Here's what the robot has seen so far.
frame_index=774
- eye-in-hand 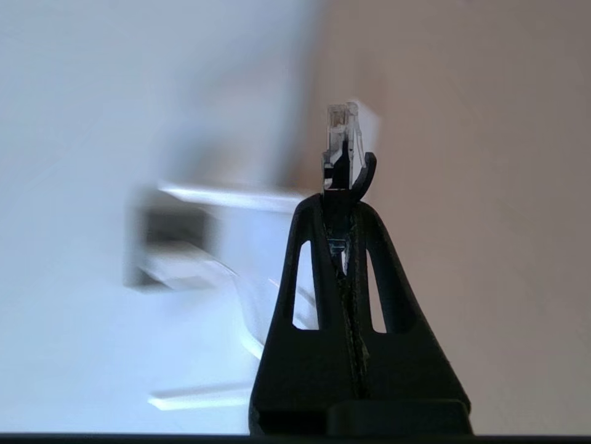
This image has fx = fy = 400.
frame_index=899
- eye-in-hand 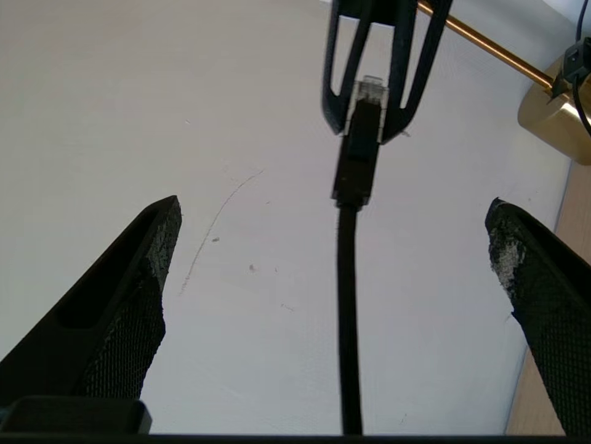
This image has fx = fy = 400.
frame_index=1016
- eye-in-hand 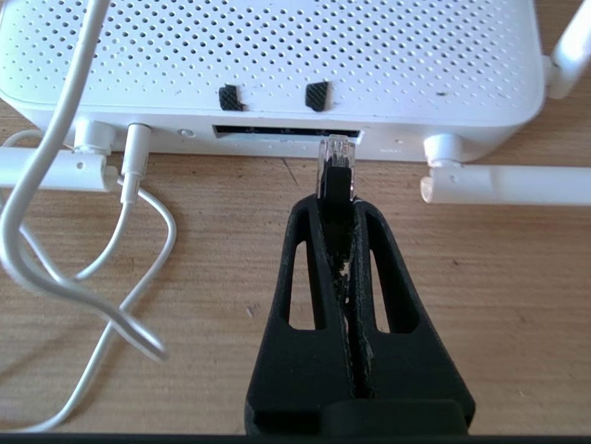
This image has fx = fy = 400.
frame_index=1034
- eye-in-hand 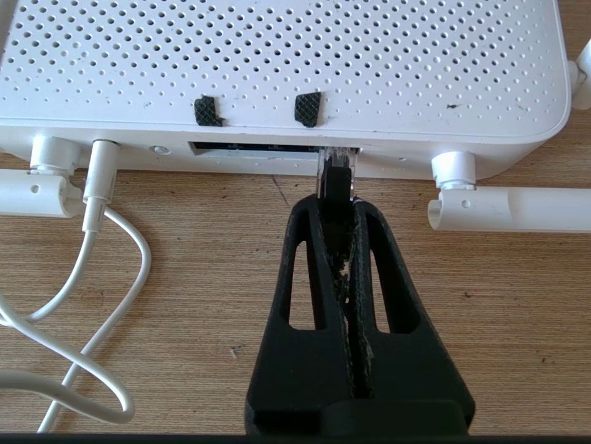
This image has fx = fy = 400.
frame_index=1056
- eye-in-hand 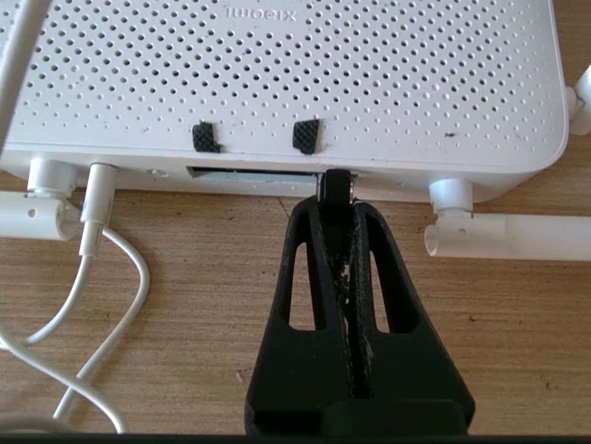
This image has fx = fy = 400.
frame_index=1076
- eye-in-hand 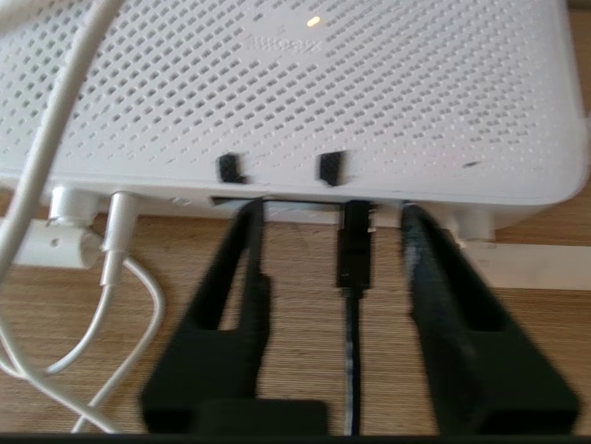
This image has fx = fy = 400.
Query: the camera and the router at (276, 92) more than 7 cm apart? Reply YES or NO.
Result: YES
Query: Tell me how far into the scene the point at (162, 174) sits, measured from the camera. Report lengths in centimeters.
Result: 12 cm
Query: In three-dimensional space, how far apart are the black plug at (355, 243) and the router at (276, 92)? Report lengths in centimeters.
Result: 5 cm
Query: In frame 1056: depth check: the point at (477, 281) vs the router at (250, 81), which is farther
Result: the point at (477, 281)
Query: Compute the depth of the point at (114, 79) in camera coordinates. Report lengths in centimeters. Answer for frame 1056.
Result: 12 cm
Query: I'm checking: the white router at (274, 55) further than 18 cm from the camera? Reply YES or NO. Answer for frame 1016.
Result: NO
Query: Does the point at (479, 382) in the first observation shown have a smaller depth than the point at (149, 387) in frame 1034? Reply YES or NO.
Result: NO
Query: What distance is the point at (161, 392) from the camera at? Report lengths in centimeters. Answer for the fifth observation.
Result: 14 cm
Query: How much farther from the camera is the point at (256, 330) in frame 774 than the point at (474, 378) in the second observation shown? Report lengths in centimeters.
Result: 12 cm
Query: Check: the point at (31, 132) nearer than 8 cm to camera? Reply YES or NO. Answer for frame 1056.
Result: NO
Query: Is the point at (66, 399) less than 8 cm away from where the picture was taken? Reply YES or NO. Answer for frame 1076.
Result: NO
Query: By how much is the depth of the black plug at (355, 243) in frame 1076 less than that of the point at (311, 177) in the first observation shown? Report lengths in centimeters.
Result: 40 cm
